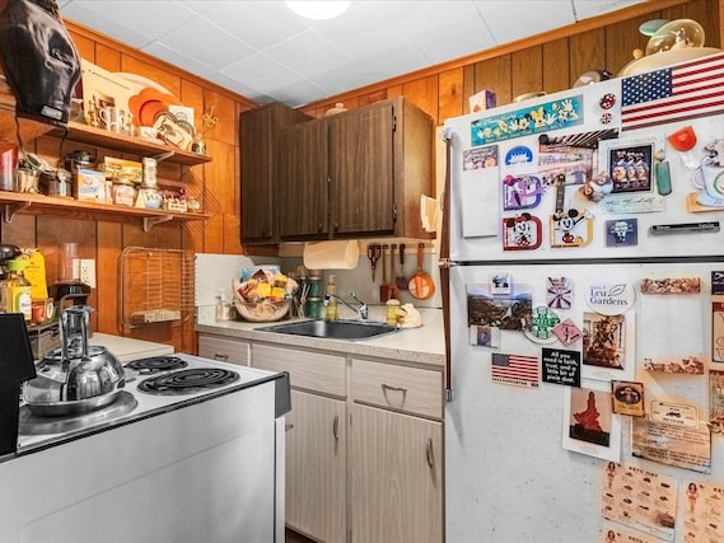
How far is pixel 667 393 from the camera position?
38.5 inches

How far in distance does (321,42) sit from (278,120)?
24.2 inches

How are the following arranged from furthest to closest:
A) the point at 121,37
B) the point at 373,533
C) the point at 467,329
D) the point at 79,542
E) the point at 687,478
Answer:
the point at 121,37 → the point at 373,533 → the point at 467,329 → the point at 687,478 → the point at 79,542

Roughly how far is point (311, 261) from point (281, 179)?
0.52 m

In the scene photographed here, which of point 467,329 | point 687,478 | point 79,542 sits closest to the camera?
point 79,542

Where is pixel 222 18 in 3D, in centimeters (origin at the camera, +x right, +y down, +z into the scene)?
(-61, -110, 186)

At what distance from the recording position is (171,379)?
1.09m

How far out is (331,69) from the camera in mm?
2310

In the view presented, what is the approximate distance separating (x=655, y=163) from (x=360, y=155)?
1451 mm

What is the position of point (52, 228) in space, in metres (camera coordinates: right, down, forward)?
(-1.38, -0.19, 1.94)

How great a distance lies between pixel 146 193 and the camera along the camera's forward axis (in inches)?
82.9

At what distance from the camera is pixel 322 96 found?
2.67 m

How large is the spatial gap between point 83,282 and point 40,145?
618 millimetres

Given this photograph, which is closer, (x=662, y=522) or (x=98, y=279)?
(x=662, y=522)

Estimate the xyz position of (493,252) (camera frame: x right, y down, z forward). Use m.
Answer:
(0.39, -0.06, 1.25)

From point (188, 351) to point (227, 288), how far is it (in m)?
0.42

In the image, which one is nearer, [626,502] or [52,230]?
[626,502]

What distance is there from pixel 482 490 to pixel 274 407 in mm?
696

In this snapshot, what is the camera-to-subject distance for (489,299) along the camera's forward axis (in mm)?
1254

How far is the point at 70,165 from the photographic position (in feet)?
6.33

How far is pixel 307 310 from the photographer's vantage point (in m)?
2.65

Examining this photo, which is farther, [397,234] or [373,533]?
[397,234]

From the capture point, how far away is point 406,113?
83.1 inches
